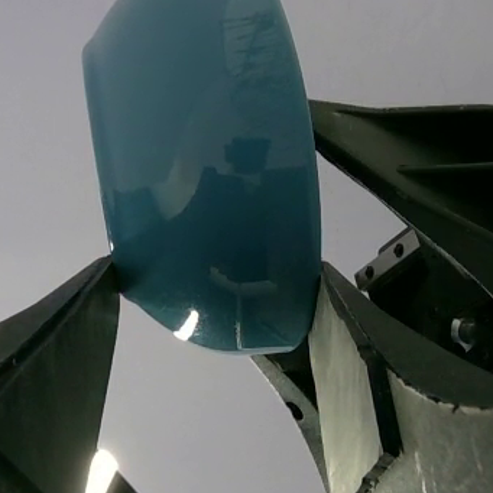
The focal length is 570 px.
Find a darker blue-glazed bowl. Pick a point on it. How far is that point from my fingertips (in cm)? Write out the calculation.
Where the fingertips would meet: at (213, 273), depth ≈ 14.9 cm
Darker blue-glazed bowl: at (201, 129), depth ≈ 11.6 cm
Ahead = object depth - fingertip depth = 11.6 - 14.9 = -3.3 cm
Right of the fingertips ≈ -0.1 cm
Down from the fingertips ≈ -3.3 cm
Distance = sqrt(ahead^2 + right^2 + down^2) = sqrt((-3.3)^2 + (-0.1)^2 + (-3.3)^2) = 4.7 cm
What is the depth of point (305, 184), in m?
0.12
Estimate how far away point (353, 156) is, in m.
0.16
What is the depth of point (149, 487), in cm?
83.0
